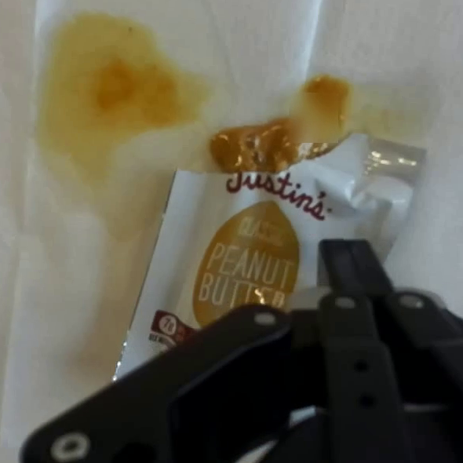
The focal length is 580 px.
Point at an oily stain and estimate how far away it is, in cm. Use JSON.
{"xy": [120, 93], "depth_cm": 17.9}
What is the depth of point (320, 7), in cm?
16.8
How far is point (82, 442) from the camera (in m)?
0.086
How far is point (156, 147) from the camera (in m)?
0.183
